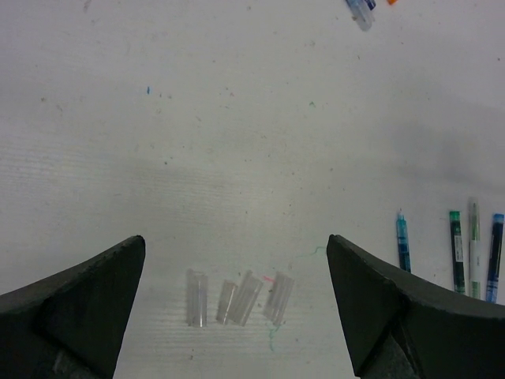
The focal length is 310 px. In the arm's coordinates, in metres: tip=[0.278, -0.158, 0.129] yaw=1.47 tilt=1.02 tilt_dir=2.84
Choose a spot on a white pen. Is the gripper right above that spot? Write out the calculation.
White pen: pixel (474, 205)
Going straight down, the gripper lands at: (200, 240)
Error right in the picture ≈ 0.335 m
Error up in the picture ≈ 0.043 m
Picture right, in the arm's axes = (cos(yaw), sin(yaw)) = (cos(1.47), sin(1.47)) = (0.101, 0.995)
Picture up, in the arm's axes = (-sin(yaw), cos(yaw)) = (-0.995, 0.101)
Move = error right × picture right + error up × picture up = 0.335 × (0.101, 0.995) + 0.043 × (-0.995, 0.101) = (-0.009, 0.338) m
Target = tip + move = (0.278, -0.158) + (-0.009, 0.338) = (0.269, 0.180) m
Length of the move = √((-0.009)² + 0.338²) = 0.338 m
Lined up (within 0.02 m)? 0.338 ≥ 0.02, so no
